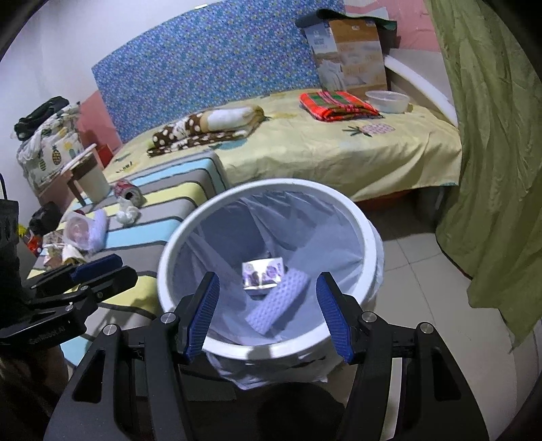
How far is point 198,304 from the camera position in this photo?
87 millimetres

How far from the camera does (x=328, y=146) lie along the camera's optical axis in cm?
54.1

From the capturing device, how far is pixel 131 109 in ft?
3.943

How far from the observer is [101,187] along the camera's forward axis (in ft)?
1.481

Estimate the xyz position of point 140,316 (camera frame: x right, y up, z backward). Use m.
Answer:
(-0.138, -0.101, -0.187)

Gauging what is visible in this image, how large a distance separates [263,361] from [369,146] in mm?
585

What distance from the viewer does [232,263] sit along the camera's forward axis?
34.6 cm

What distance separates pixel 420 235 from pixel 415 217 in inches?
4.69

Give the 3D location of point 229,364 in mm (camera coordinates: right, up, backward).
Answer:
(-37, -146, -183)

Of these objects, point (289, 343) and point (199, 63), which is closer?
point (289, 343)

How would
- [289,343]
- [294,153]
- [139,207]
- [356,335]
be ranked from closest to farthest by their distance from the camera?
1. [356,335]
2. [289,343]
3. [139,207]
4. [294,153]

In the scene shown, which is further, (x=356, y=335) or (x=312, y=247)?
(x=312, y=247)

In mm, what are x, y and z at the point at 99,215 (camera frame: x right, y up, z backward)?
(-334, 19, -326)

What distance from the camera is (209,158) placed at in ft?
1.470

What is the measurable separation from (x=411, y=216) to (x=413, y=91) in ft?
2.109

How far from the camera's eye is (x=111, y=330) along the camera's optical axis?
0.060m

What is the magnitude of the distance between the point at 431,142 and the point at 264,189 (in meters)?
0.597

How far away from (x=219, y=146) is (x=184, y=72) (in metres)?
0.942

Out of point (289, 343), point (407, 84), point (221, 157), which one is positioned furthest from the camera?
point (407, 84)

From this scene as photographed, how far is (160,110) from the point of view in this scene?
4.126 ft

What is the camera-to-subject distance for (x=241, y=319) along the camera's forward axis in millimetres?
276

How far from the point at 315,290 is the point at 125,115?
1798 mm

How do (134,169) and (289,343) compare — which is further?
(134,169)
